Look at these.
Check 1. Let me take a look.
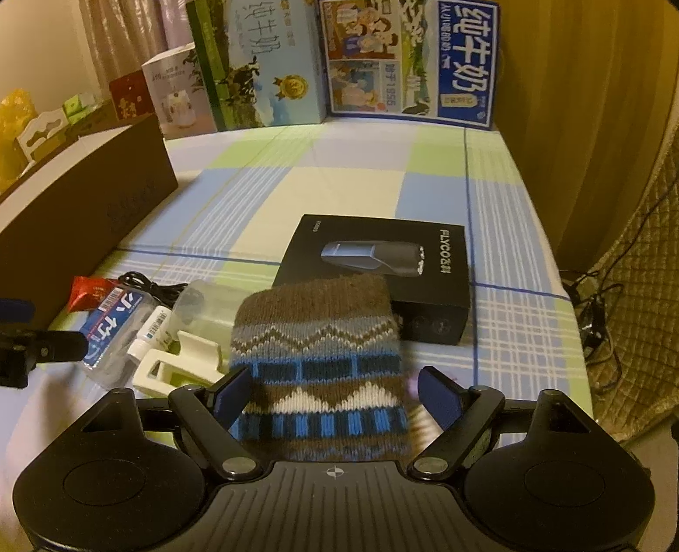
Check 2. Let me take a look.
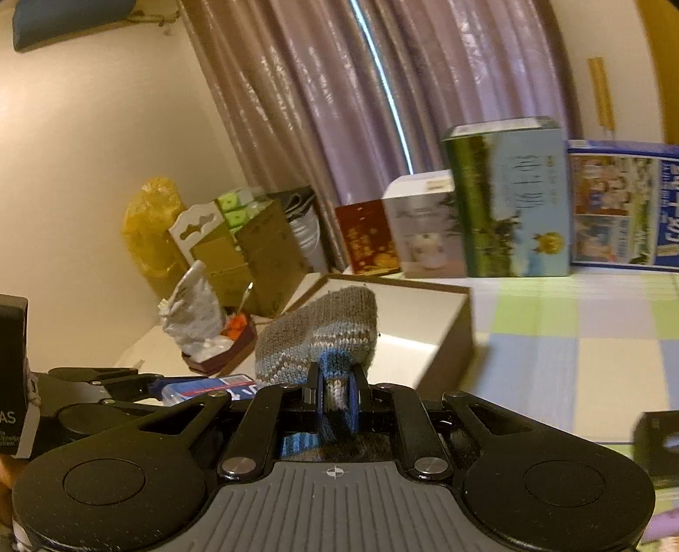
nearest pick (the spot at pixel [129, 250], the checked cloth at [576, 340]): the checked cloth at [576, 340]
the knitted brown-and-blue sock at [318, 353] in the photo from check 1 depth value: 6.2 inches
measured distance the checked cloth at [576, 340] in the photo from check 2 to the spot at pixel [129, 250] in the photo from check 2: 68.5 inches
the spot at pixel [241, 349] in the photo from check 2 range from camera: 42.5 inches
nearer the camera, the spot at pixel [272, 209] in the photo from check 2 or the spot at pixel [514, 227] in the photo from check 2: the spot at pixel [514, 227] in the photo from check 2
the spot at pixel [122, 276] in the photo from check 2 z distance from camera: 54.0 inches
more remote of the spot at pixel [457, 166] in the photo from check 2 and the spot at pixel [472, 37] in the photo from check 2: the spot at pixel [472, 37] in the photo from check 2
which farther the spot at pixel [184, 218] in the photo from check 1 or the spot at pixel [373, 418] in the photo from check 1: the spot at pixel [184, 218] in the photo from check 1
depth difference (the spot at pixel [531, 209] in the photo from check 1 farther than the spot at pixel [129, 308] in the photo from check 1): 3.5 inches
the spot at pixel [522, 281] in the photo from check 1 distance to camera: 9.6 inches
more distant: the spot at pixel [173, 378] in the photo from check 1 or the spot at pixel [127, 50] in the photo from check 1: the spot at pixel [127, 50] in the photo from check 1
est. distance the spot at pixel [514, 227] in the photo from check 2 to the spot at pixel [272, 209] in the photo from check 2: 42.8 inches
